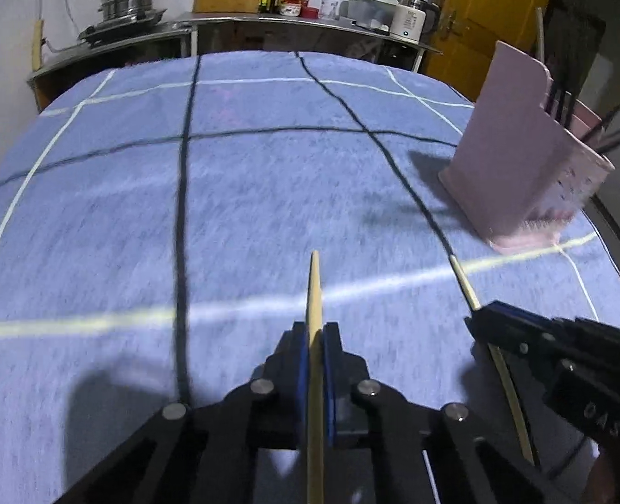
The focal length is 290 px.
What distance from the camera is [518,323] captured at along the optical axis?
4.35 inches

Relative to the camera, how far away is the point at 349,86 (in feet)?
1.12

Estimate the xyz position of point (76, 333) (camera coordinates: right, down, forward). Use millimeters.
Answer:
(-114, 39, 100)

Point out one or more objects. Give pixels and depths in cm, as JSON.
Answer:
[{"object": "bamboo chopstick", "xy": [314, 292], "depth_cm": 13.3}]

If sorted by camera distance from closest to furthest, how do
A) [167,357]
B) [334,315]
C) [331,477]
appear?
[331,477]
[167,357]
[334,315]

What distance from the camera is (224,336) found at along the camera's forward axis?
0.387 ft

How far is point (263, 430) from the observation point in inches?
2.58

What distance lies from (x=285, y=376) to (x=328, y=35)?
1.60m

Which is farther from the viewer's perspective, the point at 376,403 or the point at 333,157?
the point at 333,157

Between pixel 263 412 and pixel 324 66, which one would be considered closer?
pixel 263 412

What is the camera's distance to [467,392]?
4.52 inches

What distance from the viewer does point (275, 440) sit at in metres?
0.07

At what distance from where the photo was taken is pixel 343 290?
14.3 cm

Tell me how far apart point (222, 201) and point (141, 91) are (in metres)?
0.25

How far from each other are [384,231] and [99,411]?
182mm

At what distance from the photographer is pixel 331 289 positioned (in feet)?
0.47

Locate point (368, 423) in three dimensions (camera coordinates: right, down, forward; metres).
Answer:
(0.016, 0.047, 0.067)

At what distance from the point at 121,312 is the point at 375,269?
0.14m
